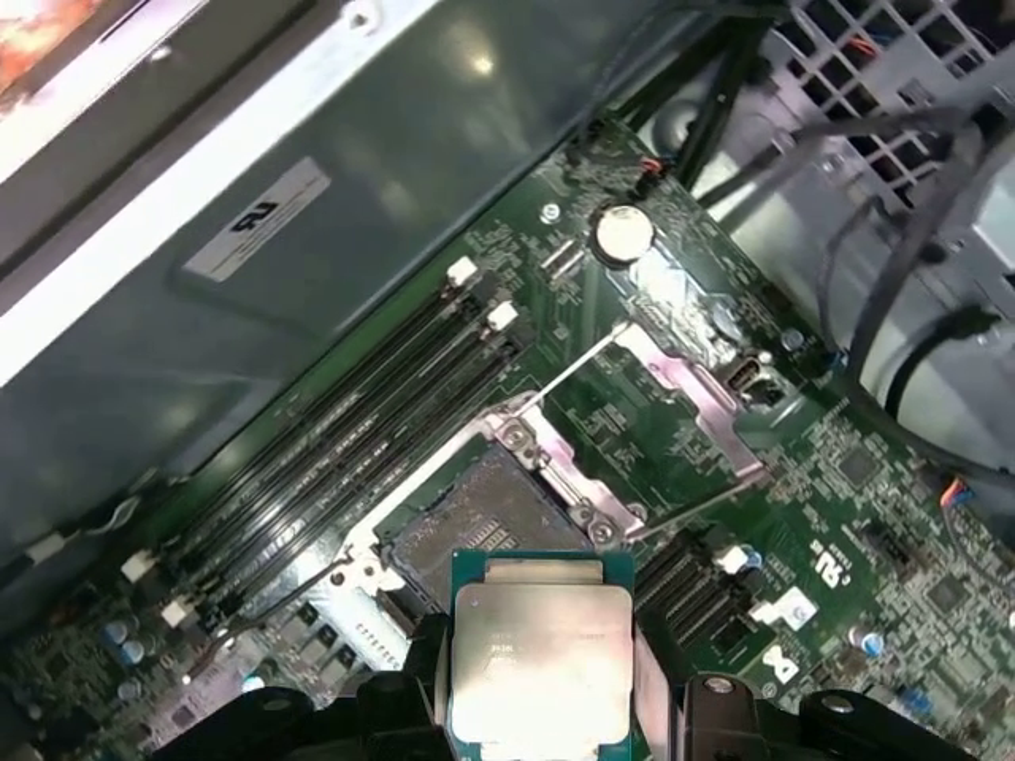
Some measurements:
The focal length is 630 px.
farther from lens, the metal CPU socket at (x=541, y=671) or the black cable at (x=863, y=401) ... black cable
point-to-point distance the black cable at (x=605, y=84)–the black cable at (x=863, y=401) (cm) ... 14
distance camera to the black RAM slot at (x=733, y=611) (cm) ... 22
